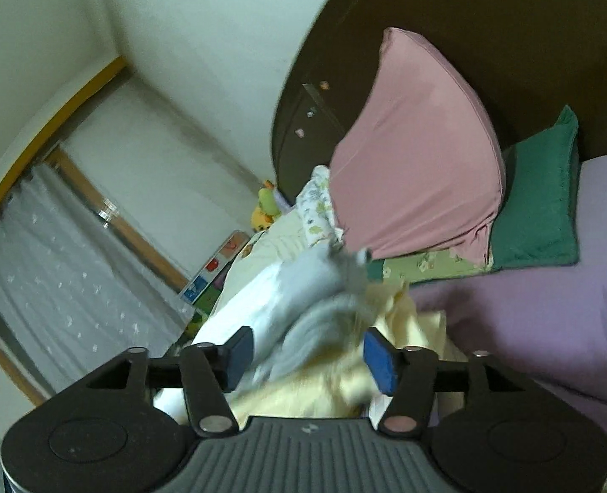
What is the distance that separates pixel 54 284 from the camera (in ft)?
4.796

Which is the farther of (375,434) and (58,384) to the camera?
(58,384)

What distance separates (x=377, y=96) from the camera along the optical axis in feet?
1.624

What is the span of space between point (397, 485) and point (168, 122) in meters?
2.128

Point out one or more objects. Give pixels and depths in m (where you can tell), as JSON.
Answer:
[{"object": "garment", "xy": [312, 295]}, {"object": "purple sheet", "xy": [564, 303], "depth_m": 0.193}, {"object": "green pillow", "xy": [539, 202], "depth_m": 0.252}, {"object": "yellow cloth", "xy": [312, 387]}]

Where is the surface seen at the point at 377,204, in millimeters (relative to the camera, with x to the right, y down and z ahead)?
(136, -77, 562)

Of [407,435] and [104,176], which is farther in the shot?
[104,176]

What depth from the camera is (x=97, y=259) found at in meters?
1.502

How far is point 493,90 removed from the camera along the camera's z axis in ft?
1.127

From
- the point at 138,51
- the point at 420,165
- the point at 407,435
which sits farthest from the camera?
the point at 138,51

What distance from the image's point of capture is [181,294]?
1682mm

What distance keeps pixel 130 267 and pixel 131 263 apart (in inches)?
1.10

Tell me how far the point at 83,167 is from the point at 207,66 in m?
1.185

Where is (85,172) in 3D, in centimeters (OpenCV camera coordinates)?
(-139.6, -49.0, 160.8)

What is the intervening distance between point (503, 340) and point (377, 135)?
0.416 metres

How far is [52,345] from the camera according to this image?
55.26 inches

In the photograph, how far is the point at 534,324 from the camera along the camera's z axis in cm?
21.2

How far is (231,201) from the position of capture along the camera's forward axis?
1.849m
